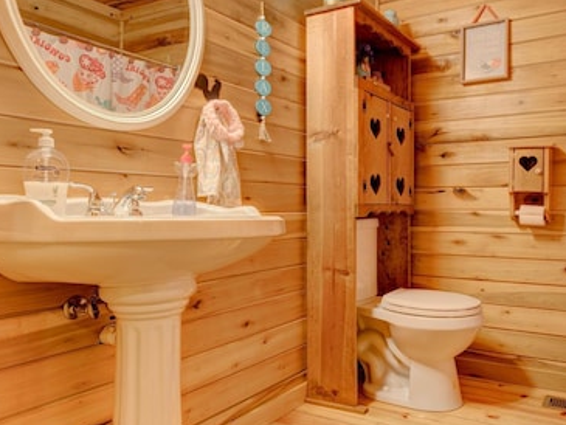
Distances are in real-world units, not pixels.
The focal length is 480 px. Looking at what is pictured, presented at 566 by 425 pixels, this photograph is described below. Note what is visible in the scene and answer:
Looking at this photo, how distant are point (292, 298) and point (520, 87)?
1.46 metres

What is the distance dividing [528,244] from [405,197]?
627mm

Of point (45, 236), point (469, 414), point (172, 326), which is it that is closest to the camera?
point (45, 236)

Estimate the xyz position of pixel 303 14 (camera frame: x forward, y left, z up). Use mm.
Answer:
(2122, -96, 872)

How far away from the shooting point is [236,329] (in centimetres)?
182

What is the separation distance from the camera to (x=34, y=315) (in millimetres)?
1270

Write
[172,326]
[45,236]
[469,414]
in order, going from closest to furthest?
1. [45,236]
2. [172,326]
3. [469,414]

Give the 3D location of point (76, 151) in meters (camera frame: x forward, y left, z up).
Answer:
(1.35, 0.52, 0.16)

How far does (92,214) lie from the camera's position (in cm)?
127

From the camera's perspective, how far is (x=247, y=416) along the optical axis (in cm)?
186

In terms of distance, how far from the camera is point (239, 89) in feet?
5.99

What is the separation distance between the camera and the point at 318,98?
6.83ft

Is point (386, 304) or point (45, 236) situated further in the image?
point (386, 304)

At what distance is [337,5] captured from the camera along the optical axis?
201 cm

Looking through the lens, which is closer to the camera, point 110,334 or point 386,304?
point 110,334

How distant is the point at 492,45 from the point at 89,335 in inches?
82.1

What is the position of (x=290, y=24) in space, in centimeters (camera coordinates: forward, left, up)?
(206, -4, 80)

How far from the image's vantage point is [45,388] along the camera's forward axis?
1305mm

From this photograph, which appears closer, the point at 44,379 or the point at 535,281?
the point at 44,379

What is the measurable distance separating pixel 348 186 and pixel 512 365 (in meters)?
1.20

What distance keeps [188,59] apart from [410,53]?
130cm

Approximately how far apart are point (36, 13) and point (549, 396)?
235 cm

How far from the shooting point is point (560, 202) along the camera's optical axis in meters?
2.06
